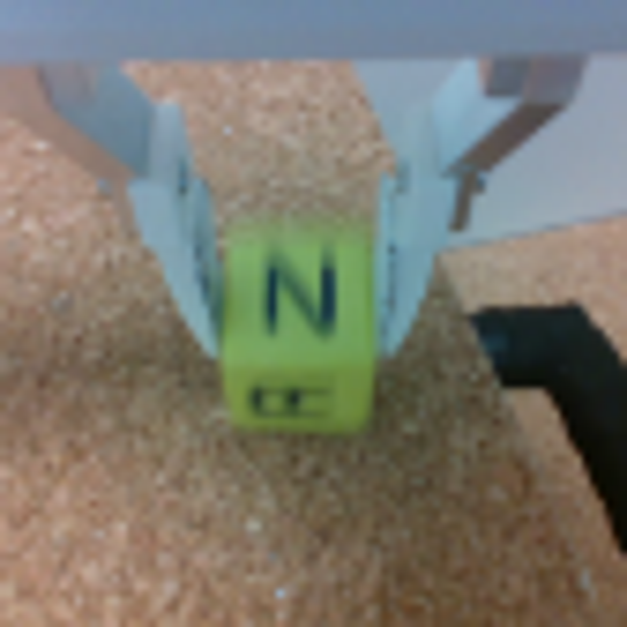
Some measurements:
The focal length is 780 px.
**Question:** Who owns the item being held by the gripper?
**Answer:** I can't tell from the photo who owns it.

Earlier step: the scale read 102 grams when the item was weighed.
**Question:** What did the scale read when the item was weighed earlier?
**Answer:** The scale read 102 grams.

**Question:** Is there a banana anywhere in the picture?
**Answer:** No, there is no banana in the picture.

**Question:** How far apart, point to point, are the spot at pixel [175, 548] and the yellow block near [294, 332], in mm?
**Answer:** 58

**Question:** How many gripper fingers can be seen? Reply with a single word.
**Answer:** Two

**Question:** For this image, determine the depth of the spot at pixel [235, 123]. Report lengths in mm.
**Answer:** 269

